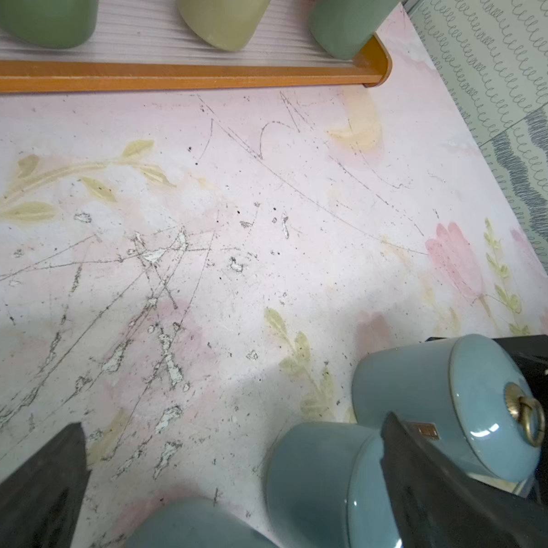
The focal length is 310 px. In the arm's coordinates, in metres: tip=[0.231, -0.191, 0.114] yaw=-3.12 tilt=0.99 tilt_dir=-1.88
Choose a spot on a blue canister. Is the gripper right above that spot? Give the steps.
Blue canister: pixel (454, 387)
Spot straight below the gripper: (158, 431)
Gap right in the picture ~ 0.155 m
Gap up in the picture ~ 0.021 m
Picture right, in the arm's axes = (cos(yaw), sin(yaw)) = (cos(-3.12), sin(-3.12)) = (-1.000, -0.022)
Picture up, in the arm's axes = (-sin(yaw), cos(yaw)) = (0.022, -1.000)
Move = gap right * picture right + gap up * picture up = 0.155 * (-1.000, -0.022) + 0.021 * (0.022, -1.000) = (-0.155, -0.024) m
Target = tip + move = (0.231, -0.191) + (-0.155, -0.024) = (0.076, -0.215) m
Length of the move = sqrt((-0.155)**2 + (-0.024)**2) = 0.157 m
Lined up (within 0.02 m)? 0.157 >= 0.02, so no
